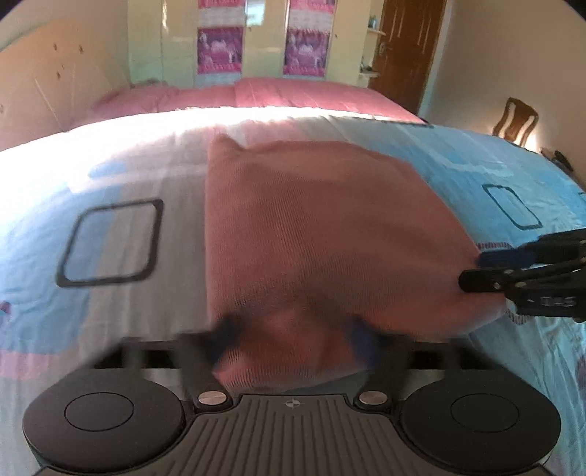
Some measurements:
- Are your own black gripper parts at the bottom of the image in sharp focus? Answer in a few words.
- No, they're blurry
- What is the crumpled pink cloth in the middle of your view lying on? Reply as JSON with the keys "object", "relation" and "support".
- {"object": "crumpled pink cloth", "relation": "on", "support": "light blue patterned sheet"}
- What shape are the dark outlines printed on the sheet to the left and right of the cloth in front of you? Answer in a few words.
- Rounded squares
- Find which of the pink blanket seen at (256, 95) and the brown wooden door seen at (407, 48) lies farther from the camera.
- The brown wooden door.
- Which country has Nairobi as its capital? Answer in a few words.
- Kenya
